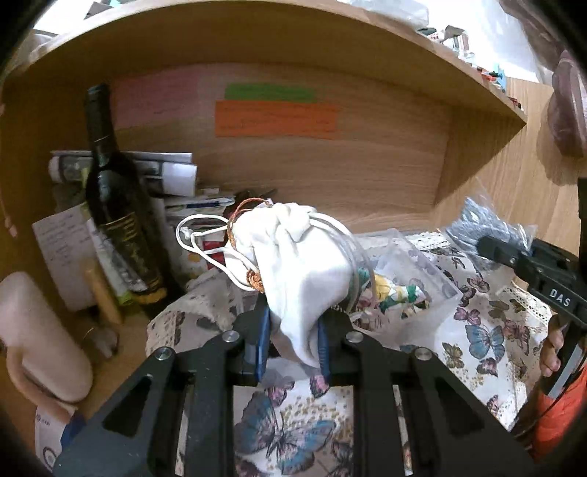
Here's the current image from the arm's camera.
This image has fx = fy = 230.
Between the spot at [284, 303] and the spot at [451, 364], the one lying at greater depth is the spot at [451, 364].
Between the spot at [425, 231] and the spot at [233, 116], the one lying at greater depth is the spot at [425, 231].
Between the spot at [285, 404] and the spot at [394, 131], the one lying at greater depth is the spot at [394, 131].
The estimated depth of the spot at [411, 162] from the camera is 0.435m.
